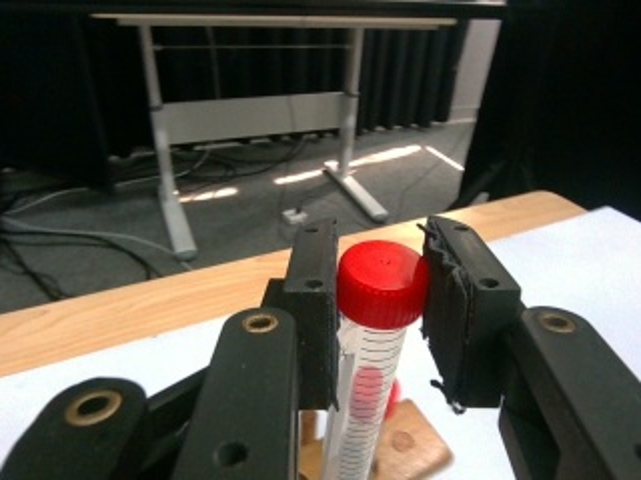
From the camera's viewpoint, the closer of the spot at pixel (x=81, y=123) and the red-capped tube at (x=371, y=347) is the red-capped tube at (x=371, y=347).
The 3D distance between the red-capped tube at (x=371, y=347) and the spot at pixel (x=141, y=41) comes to 1.5 m.
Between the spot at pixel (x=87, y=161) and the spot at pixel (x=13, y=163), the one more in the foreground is the spot at pixel (x=87, y=161).
